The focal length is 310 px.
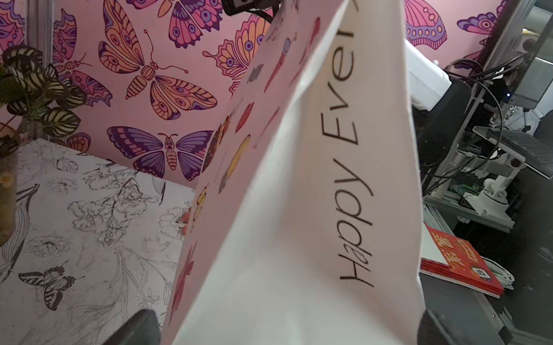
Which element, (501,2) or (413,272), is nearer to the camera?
(413,272)

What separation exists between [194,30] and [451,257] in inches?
34.47

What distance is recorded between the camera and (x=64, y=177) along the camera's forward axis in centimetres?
72.3

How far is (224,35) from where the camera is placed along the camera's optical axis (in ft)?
2.313

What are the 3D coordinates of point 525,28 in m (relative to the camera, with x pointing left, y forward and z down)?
(-0.528, 0.612, -0.287)

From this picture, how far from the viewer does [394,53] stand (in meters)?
0.074

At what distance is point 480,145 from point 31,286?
2.962 ft

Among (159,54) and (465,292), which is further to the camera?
(465,292)

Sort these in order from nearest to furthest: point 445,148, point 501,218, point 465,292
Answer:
point 445,148 < point 465,292 < point 501,218

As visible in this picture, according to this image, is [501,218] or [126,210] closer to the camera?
[126,210]

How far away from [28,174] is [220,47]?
1.614 ft

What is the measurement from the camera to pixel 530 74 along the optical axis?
526mm

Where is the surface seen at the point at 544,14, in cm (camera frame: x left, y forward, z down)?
(-55.7, 59.6, -30.7)

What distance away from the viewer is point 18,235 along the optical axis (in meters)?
0.571

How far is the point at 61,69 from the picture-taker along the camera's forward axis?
0.778 meters

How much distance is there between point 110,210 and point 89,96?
1.004ft

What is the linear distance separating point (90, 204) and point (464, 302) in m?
0.900

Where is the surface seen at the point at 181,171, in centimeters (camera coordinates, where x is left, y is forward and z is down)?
(25.8, 86.3, -0.6)

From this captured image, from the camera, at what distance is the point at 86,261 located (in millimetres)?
569

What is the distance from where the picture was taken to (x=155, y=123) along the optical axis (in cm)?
81.2

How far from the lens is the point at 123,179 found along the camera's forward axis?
77.9 cm

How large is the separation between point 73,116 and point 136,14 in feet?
0.994

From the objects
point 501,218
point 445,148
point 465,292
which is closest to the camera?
point 445,148
